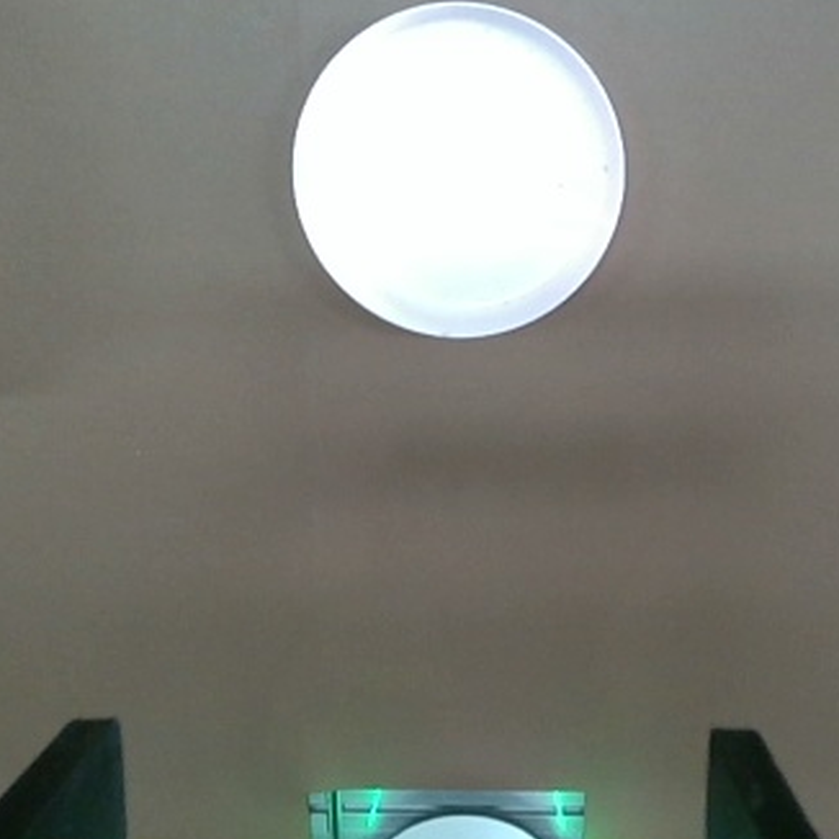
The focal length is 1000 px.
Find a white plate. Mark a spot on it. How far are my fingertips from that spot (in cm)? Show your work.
Where the fingertips would meet: at (424, 751), depth ≈ 16.4 cm
White plate: at (459, 137), depth ≈ 56.7 cm
Ahead = object depth - fingertip depth = 56.7 - 16.4 = 40.3 cm
Right of the fingertips ≈ -0.7 cm
Down from the fingertips ≈ -20.2 cm
Straight-line distance = sqrt(ahead^2 + right^2 + down^2) = sqrt(40.3^2 + (-0.7)^2 + (-20.2)^2) = 45.1 cm
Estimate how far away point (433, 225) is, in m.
0.582
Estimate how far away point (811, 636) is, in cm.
66.5
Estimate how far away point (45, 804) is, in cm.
12.4
